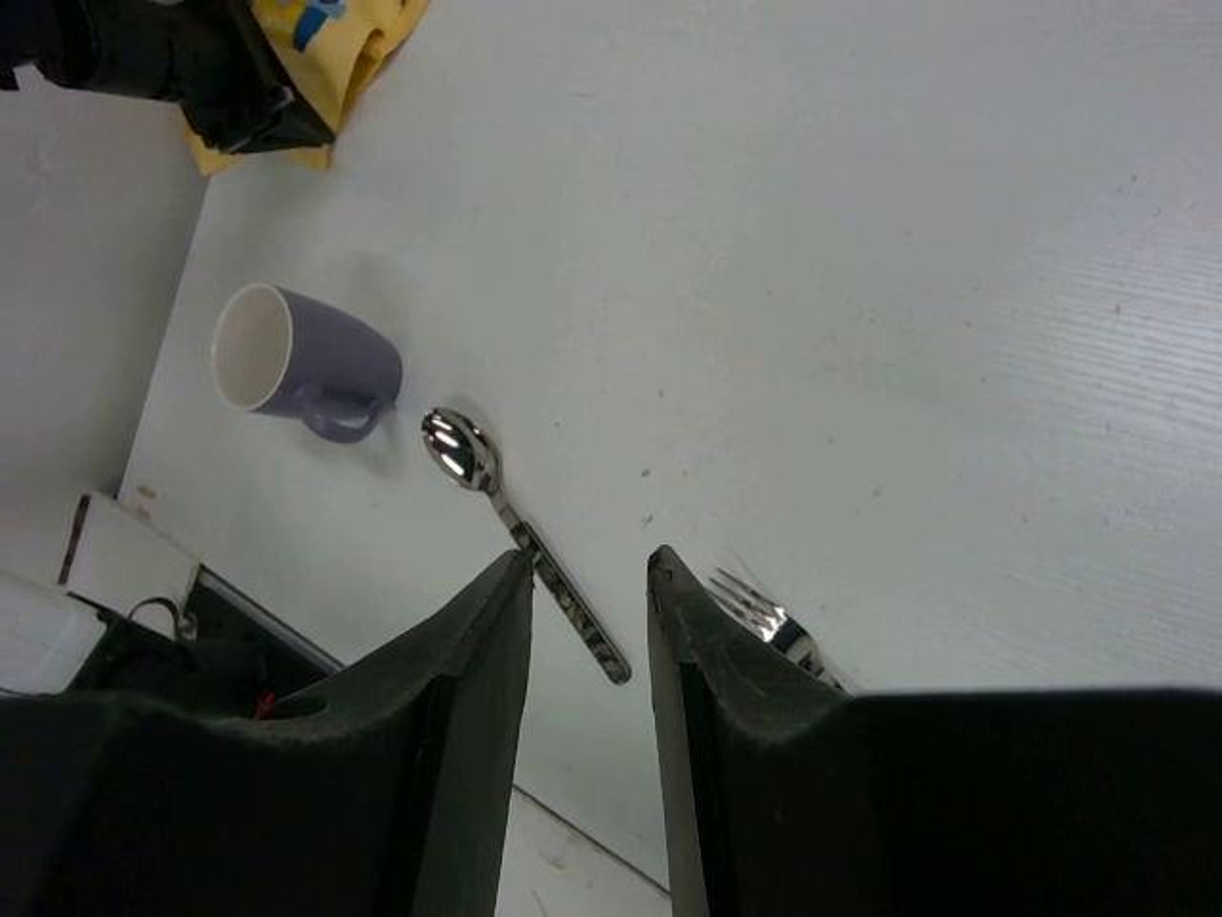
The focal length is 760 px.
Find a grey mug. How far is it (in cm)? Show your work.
Position in the image: (298, 358)
Edge pixels: (287, 417), (326, 305)
Size in the image = √((326 − 287)² + (417 − 305)²) = 119 px
Actual size ≈ 7.7 cm
Distance = focal length × actual size ÷ size in the image = 760 × 7.7 ÷ 119 = 49.2 cm
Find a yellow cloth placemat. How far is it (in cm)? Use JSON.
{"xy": [333, 46], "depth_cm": 57.2}
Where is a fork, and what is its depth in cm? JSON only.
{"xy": [787, 629], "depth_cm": 38.1}
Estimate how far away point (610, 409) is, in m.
0.450
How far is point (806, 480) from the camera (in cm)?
38.7
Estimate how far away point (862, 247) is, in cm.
38.3
